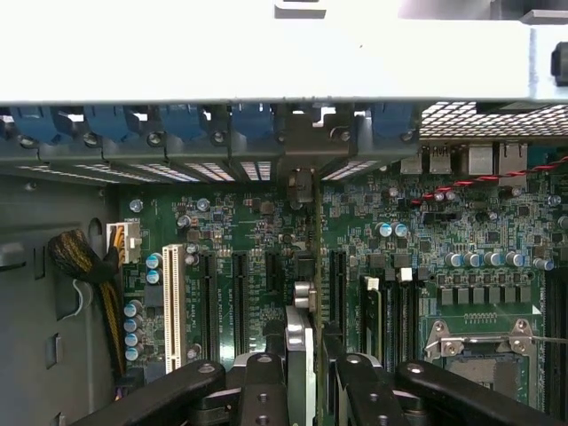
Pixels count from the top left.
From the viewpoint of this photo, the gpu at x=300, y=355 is 136 mm away.
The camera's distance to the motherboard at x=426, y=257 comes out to 230 mm.
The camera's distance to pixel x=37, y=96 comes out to 71 mm.
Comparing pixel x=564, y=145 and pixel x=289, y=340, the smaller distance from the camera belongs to pixel x=289, y=340.
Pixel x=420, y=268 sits 216 mm from the camera.
